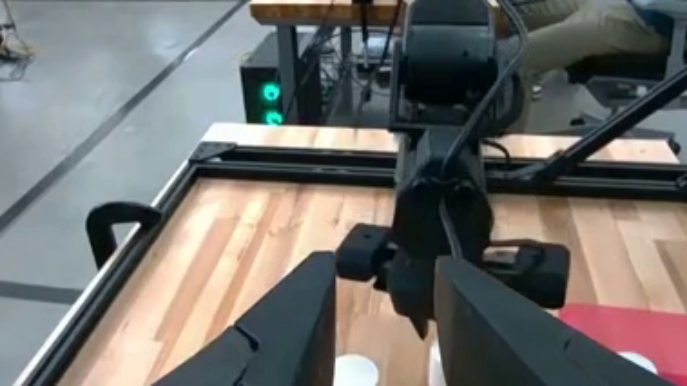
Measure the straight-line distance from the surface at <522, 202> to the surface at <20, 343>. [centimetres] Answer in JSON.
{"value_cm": 167.1}
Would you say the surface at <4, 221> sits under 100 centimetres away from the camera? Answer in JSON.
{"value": false}
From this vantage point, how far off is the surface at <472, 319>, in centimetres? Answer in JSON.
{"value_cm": 8.3}
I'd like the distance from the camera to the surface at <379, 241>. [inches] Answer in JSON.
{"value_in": 19.7}
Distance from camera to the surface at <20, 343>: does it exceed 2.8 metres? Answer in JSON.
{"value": false}
